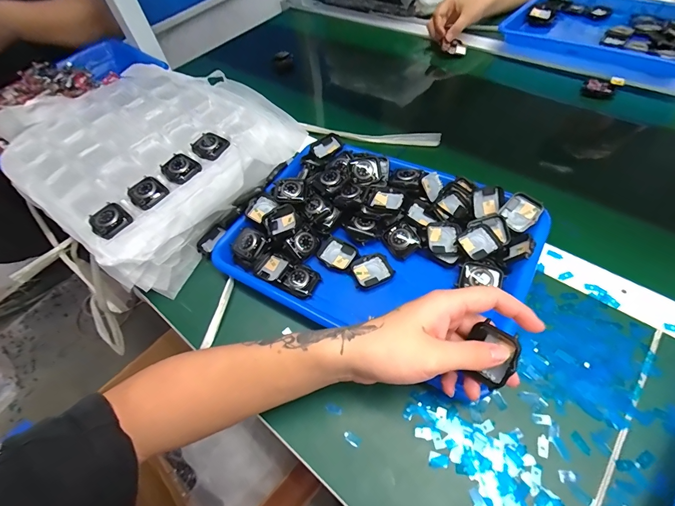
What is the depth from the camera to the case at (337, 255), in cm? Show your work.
Edge pixels: (322, 244), (351, 262)
Real size across the view ≈ 4.2 cm
Size in the image = √((351 - 322)² + (262 - 244)²) = 34 px
Focal length ≈ 330 px
Depth = focal length × real size / size in the image = 330 × 4.2 / 34 = 40.8 cm
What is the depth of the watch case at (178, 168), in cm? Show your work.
Edge pixels: (167, 179), (192, 158)
Real size across the view ≈ 4.2 cm
Size in the image = √((192 - 167)² + (179 - 158)²) = 33 px
Depth = focal length × real size / size in the image = 330 × 4.2 / 33 = 42.0 cm
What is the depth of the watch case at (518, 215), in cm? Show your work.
Edge pixels: (532, 199), (507, 226)
Real size across the view ≈ 4.4 cm
Size in the image = √((532 - 507)² + (226 - 199)²) = 37 px
Depth = focal length × real size / size in the image = 330 × 4.4 / 37 = 39.2 cm
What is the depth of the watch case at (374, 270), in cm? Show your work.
Edge pixels: (354, 278), (388, 262)
Real size across the view ≈ 4.3 cm
Size in the image = √((388 - 354)² + (278 - 262)²) = 38 px
Depth = focal length × real size / size in the image = 330 × 4.3 / 38 = 37.3 cm
